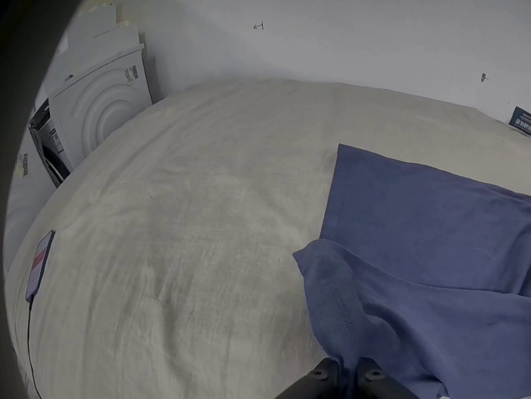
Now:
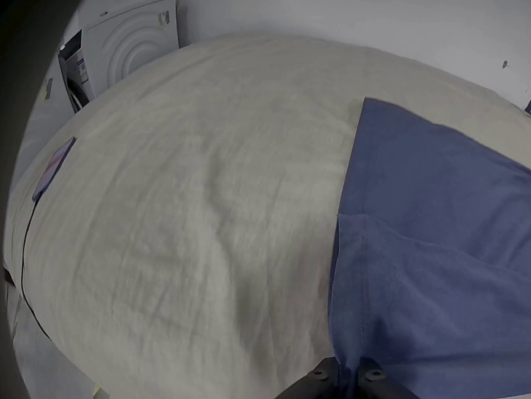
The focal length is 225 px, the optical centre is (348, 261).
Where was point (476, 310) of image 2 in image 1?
out of view
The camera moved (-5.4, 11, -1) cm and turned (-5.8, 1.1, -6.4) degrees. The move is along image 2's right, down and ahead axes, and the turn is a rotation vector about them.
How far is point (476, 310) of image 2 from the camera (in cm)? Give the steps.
Same point in image 1: out of view, so can't triangulate
Depth ≈ 17.0 cm
